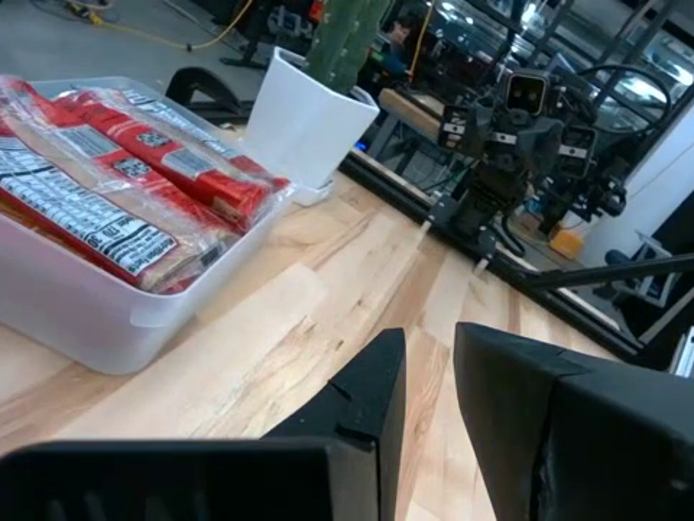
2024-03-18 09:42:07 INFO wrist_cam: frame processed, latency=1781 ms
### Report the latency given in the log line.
The logged latency is 1781 ms.

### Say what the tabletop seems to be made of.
The tabletop seems to be made of light-coloured wood.

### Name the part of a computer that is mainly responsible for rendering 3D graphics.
The GPU (graphics processing unit)

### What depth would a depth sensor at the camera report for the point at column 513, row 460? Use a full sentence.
The point at column 513, row 460 is at a depth of 6.2 centimeters.

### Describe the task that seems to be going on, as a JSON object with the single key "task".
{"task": "using a gripper to handle packaged items in a bin on a table"}

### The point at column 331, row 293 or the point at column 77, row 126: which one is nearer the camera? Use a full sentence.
Between the point at column 331, row 293 and the point at column 77, row 126, the one closer to the camera is the point at column 77, row 126.

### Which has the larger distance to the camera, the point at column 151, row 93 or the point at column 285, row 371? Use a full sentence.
In terms of distance to the camera, between the point at column 151, row 93 and the point at column 285, row 371 the larger belongs to the point at column 151, row 93.

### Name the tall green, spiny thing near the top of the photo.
A cactus

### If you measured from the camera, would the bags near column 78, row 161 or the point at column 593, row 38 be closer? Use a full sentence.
Comparing the bags near column 78, row 161 with the point at column 593, row 38, the nearer to the camera is the bags near column 78, row 161.

